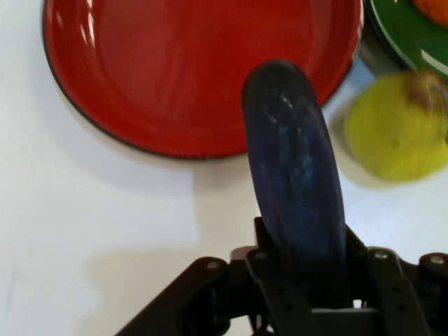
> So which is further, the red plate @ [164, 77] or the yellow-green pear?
red plate
